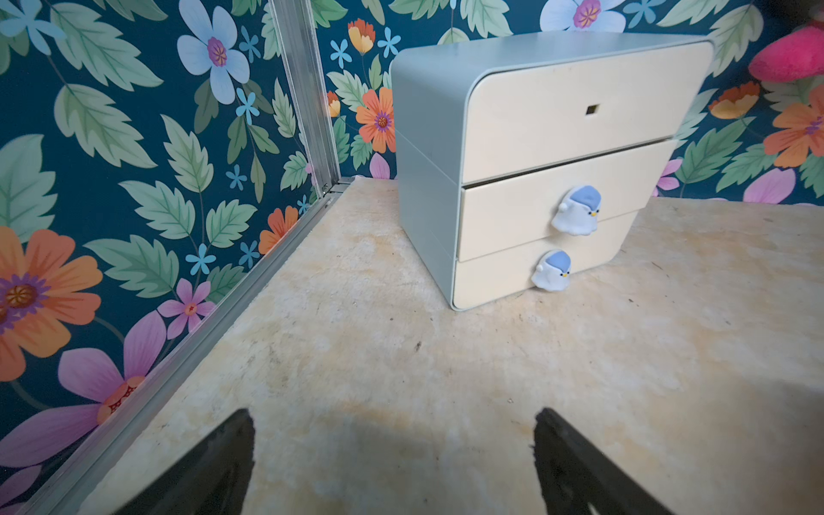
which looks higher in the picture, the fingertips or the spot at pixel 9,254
the spot at pixel 9,254
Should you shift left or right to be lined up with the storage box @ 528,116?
right
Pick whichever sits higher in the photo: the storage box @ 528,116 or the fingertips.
the storage box @ 528,116
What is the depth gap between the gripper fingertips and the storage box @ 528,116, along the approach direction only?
0.112 m
